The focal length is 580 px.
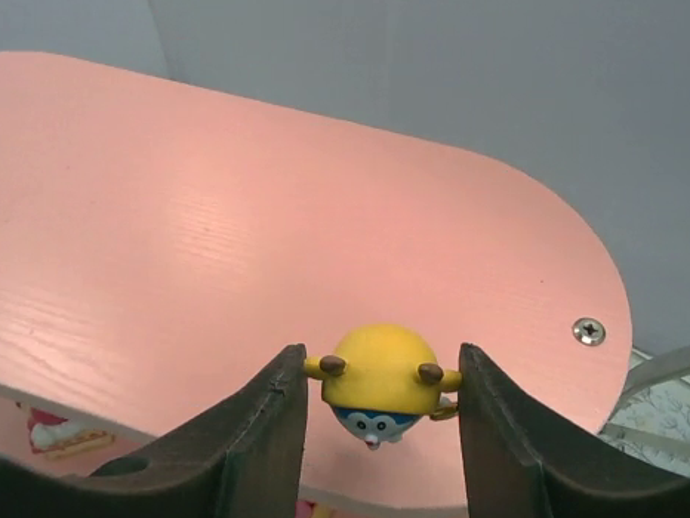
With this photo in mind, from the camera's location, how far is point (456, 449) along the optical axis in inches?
7.50

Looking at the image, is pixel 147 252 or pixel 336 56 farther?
pixel 336 56

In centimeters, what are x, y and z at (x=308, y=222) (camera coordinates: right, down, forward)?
(-1.5, -1.6, 25.7)

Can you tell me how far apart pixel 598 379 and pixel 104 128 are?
0.835 ft

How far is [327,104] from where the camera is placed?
739 mm

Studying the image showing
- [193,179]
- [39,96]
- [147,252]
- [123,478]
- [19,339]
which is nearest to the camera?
[123,478]

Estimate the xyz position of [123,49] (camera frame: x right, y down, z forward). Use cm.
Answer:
(-30.1, -28.6, 82.8)

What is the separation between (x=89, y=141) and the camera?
29.0 cm

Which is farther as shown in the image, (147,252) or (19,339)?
(147,252)

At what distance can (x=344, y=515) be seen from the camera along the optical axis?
1.093 feet

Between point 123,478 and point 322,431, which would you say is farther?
point 322,431

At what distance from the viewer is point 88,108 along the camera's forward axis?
0.307 metres

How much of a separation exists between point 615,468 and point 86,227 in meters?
0.237

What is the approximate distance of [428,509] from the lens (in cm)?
17.9

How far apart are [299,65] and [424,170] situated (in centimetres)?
49.4

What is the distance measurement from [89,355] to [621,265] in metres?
0.557

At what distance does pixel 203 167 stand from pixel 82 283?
0.255ft

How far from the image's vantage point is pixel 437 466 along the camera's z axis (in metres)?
0.186

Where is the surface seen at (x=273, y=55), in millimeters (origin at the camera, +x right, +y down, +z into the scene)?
(-88, -253, 743)

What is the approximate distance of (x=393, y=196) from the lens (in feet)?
0.877

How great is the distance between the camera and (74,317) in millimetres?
224

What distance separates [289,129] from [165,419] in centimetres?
15.9

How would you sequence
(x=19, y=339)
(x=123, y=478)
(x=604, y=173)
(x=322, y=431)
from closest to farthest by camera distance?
(x=123, y=478) < (x=322, y=431) < (x=19, y=339) < (x=604, y=173)
